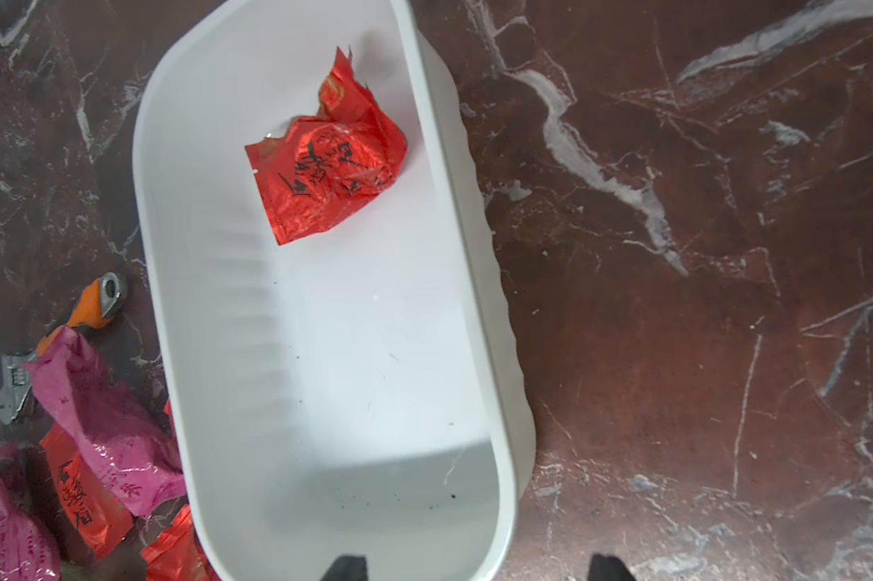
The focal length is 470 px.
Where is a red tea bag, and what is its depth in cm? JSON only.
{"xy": [338, 156], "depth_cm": 22.5}
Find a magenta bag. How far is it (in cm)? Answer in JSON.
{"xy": [10, 549], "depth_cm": 36.3}
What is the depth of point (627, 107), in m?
0.201
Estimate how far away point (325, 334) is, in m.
0.265
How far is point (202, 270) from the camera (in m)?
0.243
